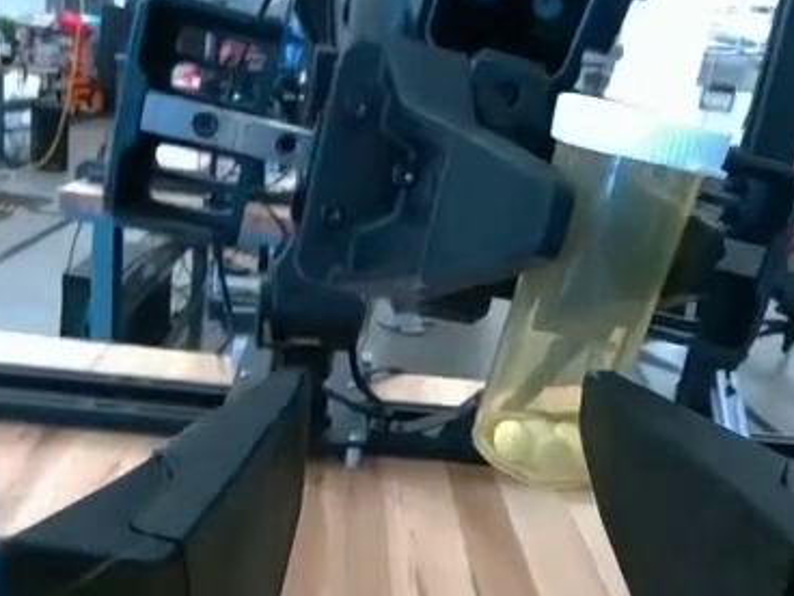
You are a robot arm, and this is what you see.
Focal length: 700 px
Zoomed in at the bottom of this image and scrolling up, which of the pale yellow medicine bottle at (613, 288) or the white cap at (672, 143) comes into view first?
the pale yellow medicine bottle

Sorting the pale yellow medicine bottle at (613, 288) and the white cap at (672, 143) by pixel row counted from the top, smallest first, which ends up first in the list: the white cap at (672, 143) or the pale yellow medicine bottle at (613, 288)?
the white cap

